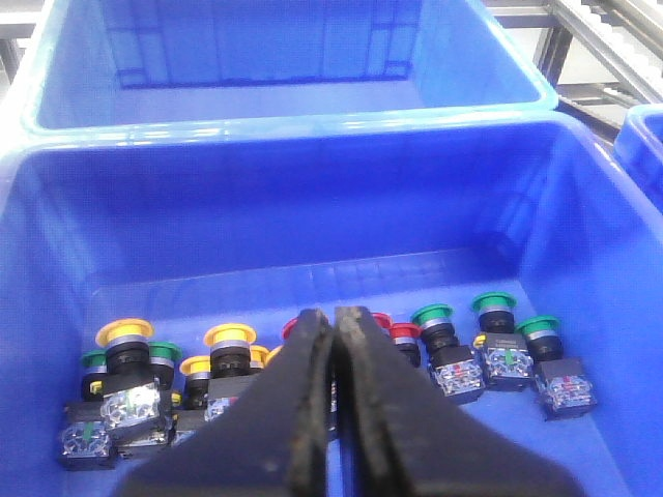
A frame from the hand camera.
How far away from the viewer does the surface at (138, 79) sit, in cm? Depth: 65 cm.
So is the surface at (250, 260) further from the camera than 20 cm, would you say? Yes
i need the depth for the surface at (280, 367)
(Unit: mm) I'd estimate 86 mm.
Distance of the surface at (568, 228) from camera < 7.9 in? No
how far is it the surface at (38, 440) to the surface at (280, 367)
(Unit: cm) Roughly 30 cm.
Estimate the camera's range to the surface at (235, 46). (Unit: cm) 65 cm, roughly.
